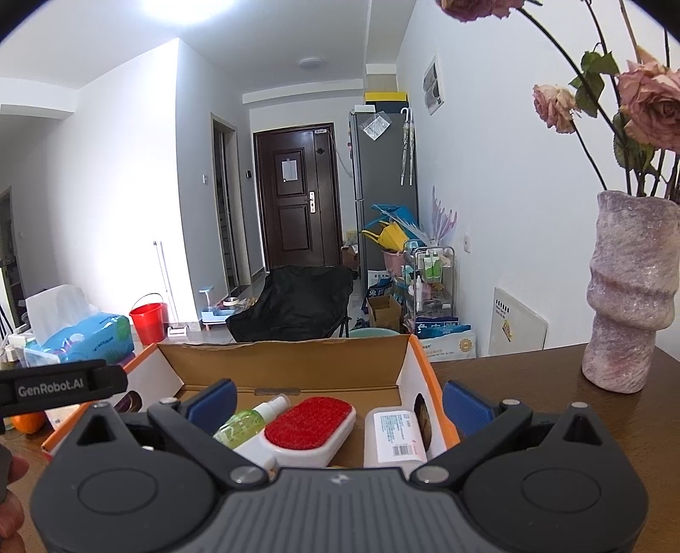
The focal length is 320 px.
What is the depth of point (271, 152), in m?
4.08
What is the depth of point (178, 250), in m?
2.35
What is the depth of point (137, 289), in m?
2.44
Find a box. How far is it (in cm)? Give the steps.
Pixel: (383, 309)
Endpoints: (369, 313), (400, 313)
Span in the image = 400 - 369 = 31 px
Physical span ≈ 21.5 cm
Distance from the camera = focal length × physical span / span in the image = 320 × 21.5 / 31 = 221.9 cm
